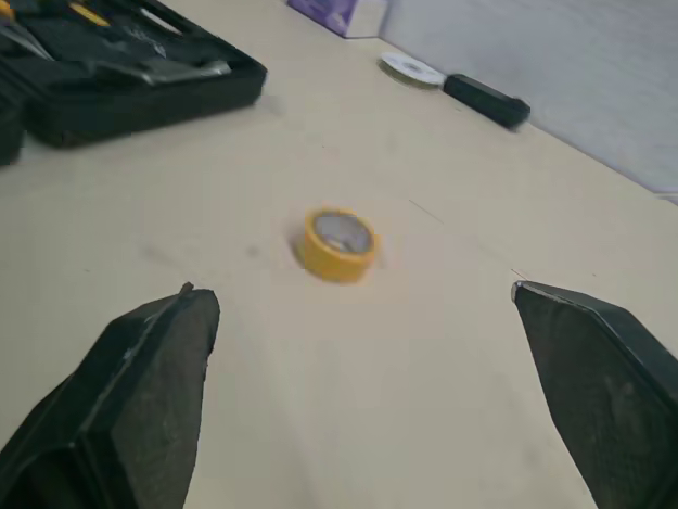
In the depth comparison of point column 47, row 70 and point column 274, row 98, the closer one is point column 47, row 70.
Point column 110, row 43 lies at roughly 302 millimeters from the camera.
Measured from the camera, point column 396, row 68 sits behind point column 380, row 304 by 330 millimeters.
